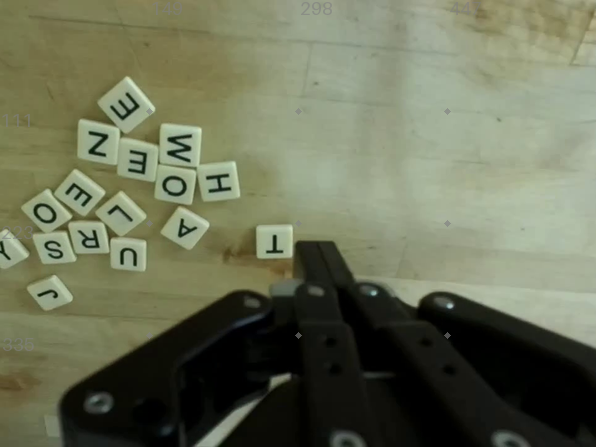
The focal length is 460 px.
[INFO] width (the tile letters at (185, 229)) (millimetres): 19
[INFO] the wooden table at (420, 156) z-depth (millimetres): 212
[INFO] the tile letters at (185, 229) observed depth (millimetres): 233
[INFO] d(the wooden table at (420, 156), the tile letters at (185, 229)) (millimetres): 118
